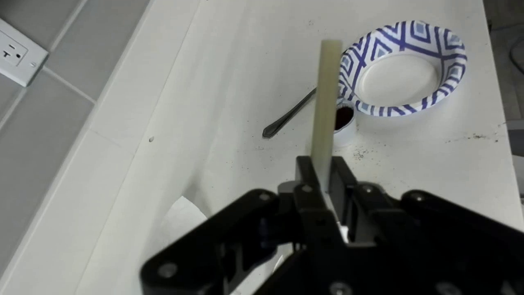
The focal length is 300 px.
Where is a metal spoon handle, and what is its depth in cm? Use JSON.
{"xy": [275, 126], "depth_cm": 46.6}
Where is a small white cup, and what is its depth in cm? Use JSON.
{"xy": [344, 134], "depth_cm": 37.1}
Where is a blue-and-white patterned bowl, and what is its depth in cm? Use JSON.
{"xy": [423, 40], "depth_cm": 39.4}
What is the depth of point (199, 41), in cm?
69.7
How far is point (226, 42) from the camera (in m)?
0.641
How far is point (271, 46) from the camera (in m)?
0.569
